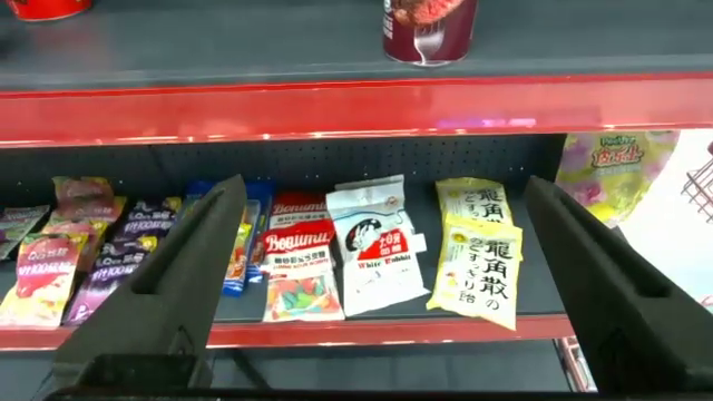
How far back from the lens is the white packet located at (379, 246)? Report lengths in millimeters. Answer in a sentence. If it isn't there, say "null".
=> It's about 613 millimetres away.
how far away is the maroon can from the camera in this shot
Report lengths in millimeters. Answer in a sentence. If it isn't there, say "null".
=> The depth is 248 millimetres.
